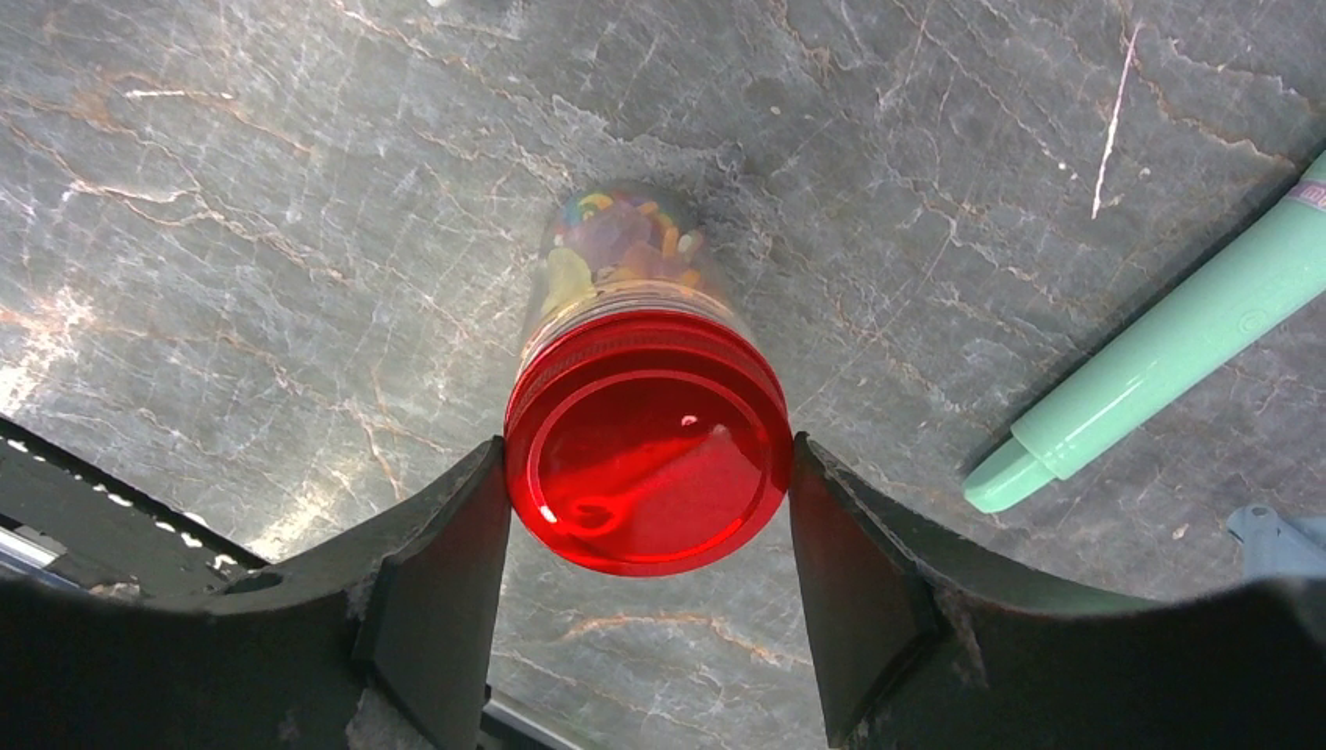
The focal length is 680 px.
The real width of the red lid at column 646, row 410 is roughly 59 mm.
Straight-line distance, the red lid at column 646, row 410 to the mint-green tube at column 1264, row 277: 260 mm.
